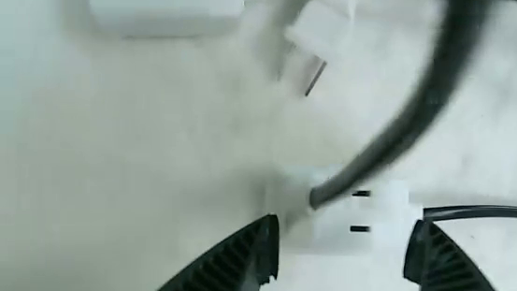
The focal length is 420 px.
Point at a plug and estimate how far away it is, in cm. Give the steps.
Pixel: (321, 31)
Endpoints: (310, 0), (350, 31)
Size in pixels = √((350 - 310)² + (31 - 0)²) = 51 px
Physical size ≈ 1.7 cm
Distance = focal length · physical size / size in pixels = 420 · 1.7 / 51 = 14.0 cm
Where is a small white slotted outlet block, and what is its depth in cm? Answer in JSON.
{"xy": [375, 218], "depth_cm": 14.3}
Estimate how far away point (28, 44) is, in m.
0.147
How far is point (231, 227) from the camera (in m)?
0.155
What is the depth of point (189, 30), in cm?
14.5
